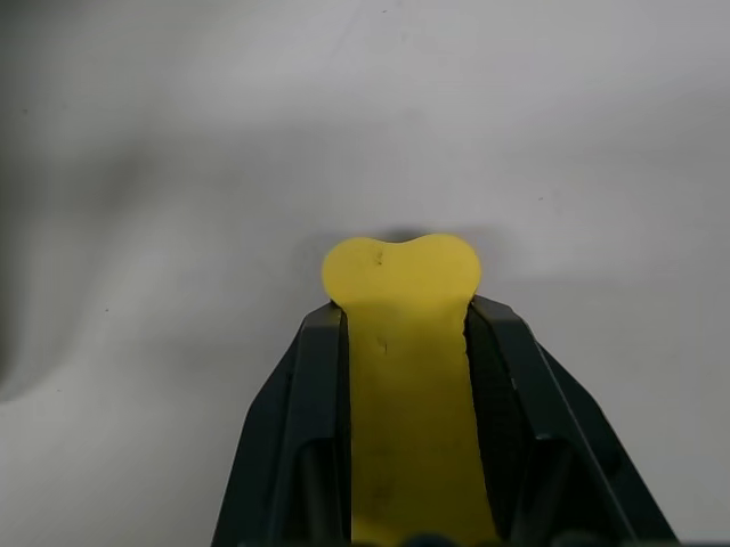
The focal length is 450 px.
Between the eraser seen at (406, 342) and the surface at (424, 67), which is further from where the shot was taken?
the surface at (424, 67)
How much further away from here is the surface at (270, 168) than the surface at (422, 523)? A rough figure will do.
3cm
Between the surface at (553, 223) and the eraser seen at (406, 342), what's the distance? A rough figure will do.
5cm
